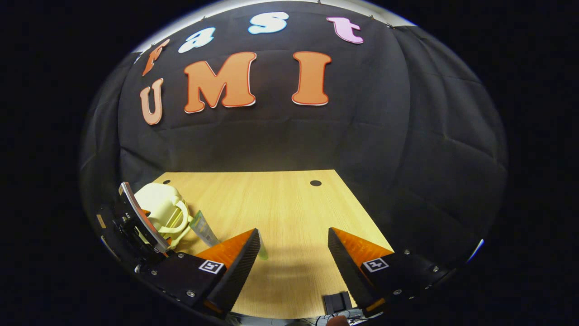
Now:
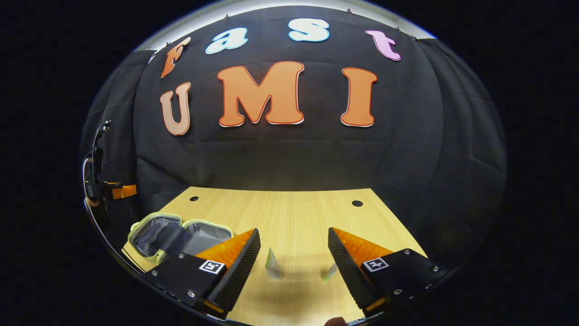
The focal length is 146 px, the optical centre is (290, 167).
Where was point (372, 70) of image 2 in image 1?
[327, 53]
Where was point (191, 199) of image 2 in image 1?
[164, 182]
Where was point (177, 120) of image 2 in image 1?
[152, 111]
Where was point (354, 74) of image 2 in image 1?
[305, 57]
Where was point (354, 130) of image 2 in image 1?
[308, 109]
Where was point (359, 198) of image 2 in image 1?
[318, 178]
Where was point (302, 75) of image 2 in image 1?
[255, 63]
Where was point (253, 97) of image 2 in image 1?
[212, 85]
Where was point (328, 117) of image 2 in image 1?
[280, 98]
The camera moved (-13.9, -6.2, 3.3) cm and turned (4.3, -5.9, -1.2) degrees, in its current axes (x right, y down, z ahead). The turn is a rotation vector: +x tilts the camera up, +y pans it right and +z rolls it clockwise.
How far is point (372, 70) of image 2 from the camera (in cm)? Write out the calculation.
In image 1: (327, 53)
Lens distortion: too large to triangulate
Depth by eye ≈ 42.9 cm
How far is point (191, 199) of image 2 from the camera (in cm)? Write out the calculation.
In image 1: (164, 182)
Lens distortion: too large to triangulate
Depth by eye ≈ 67.9 cm
